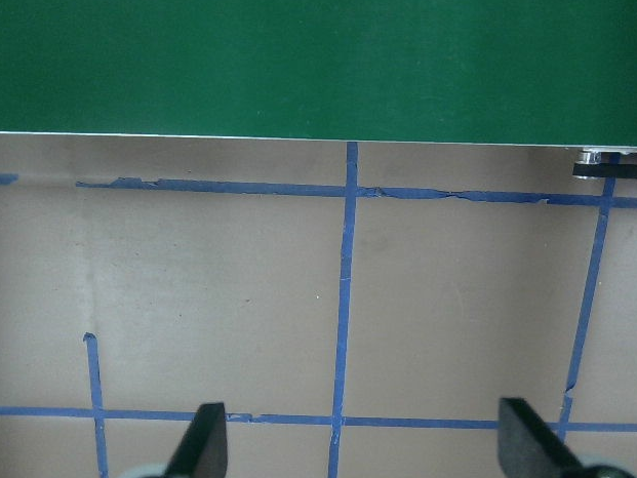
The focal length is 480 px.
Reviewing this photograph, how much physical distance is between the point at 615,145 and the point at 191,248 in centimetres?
36.3

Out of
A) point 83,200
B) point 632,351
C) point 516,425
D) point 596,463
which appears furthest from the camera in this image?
point 596,463

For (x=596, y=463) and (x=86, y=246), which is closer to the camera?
(x=86, y=246)

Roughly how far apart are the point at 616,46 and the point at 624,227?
7.09 inches

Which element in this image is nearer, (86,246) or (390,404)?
(86,246)

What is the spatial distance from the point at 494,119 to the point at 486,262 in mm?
153

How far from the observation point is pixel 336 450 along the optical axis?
1.643ft

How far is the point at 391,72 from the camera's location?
34.5cm

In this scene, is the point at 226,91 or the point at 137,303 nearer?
the point at 226,91

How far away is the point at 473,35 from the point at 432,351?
0.29 meters

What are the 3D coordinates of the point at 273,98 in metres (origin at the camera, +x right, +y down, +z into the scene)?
(-0.033, -0.102, 0.349)

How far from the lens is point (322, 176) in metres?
0.43

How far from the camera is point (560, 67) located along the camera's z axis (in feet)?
1.13

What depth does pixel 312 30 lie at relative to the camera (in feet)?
1.11

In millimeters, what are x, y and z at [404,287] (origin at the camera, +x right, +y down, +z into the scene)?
(83, 47, 458)

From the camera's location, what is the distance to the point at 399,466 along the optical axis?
19.89 inches

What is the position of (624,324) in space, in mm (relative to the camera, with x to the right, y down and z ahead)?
(303, 85, 468)

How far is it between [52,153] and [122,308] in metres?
0.15

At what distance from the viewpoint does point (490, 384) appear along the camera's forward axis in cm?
48.3

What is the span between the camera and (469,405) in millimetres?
489

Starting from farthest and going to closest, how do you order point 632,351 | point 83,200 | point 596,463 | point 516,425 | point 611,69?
point 596,463 > point 632,351 > point 83,200 > point 611,69 > point 516,425

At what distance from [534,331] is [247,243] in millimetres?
295

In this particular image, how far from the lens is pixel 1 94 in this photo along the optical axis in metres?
0.35
